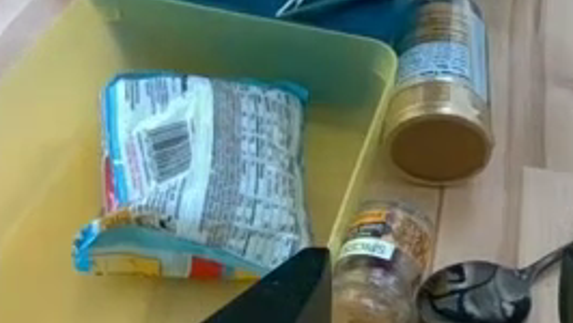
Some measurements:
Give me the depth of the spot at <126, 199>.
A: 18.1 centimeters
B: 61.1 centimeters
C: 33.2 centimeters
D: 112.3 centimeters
C
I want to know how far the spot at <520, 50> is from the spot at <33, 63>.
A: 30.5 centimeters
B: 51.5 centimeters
A
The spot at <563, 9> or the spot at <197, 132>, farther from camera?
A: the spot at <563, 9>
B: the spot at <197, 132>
A
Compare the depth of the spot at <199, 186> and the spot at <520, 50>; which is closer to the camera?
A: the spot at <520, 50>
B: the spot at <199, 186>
B
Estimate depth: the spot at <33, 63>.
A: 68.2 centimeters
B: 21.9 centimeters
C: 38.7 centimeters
C
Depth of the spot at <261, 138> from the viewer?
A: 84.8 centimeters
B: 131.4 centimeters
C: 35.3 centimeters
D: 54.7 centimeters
C
